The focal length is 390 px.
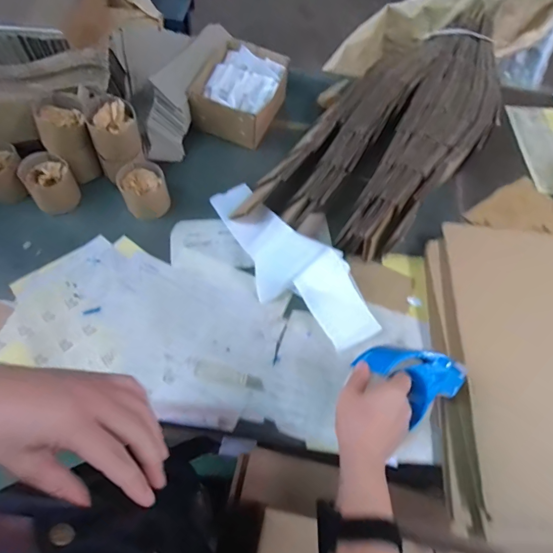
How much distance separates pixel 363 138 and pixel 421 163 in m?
0.121

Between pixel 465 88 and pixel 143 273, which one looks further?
pixel 465 88

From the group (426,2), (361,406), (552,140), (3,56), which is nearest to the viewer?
(361,406)

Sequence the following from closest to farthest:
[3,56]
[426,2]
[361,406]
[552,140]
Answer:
[361,406] < [3,56] < [552,140] < [426,2]

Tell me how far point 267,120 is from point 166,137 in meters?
0.216

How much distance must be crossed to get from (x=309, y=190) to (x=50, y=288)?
1.556 feet

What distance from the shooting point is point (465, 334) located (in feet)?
2.088

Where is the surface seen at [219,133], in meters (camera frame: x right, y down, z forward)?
(-0.116, -0.291, 0.812)

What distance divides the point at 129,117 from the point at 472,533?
81.2cm

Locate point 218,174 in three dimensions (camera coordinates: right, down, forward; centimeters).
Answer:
(-11.8, -20.8, 80.9)

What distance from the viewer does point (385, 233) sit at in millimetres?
715

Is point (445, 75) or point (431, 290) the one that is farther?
point (445, 75)

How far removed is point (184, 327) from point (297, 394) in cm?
21.2

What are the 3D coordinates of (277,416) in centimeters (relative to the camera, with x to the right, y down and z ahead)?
(0.1, 21.1, 58.0)

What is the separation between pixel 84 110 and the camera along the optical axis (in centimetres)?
66.2

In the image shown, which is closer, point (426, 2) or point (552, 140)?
point (552, 140)

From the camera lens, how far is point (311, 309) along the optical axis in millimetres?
639

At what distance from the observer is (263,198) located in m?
0.713

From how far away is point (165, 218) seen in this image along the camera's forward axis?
73.0 centimetres

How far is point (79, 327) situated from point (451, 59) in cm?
93.9

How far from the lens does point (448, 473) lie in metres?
0.543

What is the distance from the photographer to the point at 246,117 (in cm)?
77.6

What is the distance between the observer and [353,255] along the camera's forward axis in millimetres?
719
